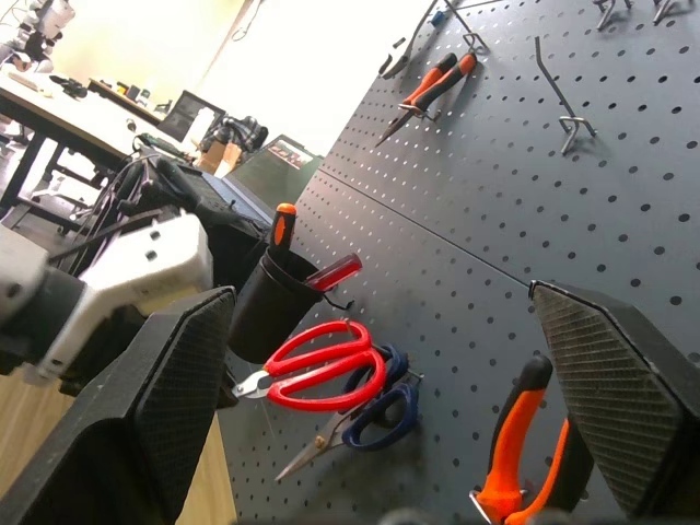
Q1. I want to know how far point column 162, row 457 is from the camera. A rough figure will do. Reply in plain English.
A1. Along the camera's viewing axis, point column 162, row 457 is 7 cm out.

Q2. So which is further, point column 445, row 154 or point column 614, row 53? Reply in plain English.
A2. Between point column 445, row 154 and point column 614, row 53, the greater distance from the camera belongs to point column 445, row 154.

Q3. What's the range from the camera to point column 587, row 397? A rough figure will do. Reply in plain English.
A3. Looking through the camera, point column 587, row 397 is about 8 cm away.

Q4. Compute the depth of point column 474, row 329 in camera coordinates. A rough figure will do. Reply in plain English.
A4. The depth of point column 474, row 329 is 32 cm.

